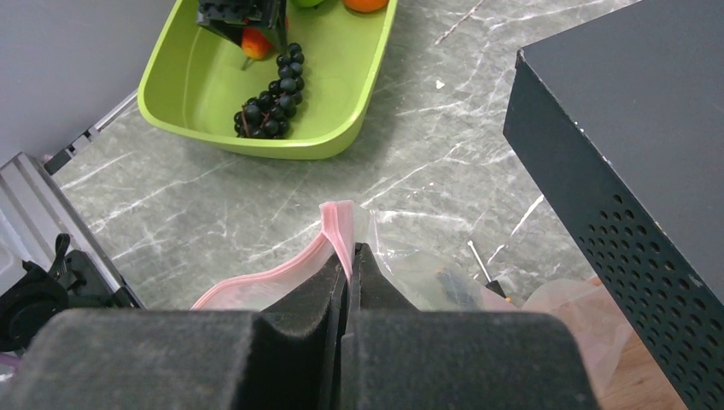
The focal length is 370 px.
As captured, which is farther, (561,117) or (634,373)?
(634,373)

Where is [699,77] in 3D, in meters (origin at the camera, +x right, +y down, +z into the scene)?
(0.093, -0.035, 0.103)

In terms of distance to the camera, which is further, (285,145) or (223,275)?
(223,275)

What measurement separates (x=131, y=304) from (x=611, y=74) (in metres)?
0.487

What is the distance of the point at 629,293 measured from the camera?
110 millimetres

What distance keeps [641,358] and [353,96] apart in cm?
40.6

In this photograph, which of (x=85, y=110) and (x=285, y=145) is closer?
(x=285, y=145)

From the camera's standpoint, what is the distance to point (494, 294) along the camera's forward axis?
366 millimetres

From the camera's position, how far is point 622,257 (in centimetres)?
10.7

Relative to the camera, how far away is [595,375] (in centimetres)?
32.3

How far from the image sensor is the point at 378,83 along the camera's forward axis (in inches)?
18.95

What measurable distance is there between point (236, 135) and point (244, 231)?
0.428 feet

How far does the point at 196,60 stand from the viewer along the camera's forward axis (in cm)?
50.0

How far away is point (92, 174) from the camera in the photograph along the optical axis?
495 millimetres

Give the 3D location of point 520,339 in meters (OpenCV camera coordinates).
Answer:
(0.013, 0.012, 0.032)

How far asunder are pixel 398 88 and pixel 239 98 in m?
0.214

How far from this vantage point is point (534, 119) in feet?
0.414
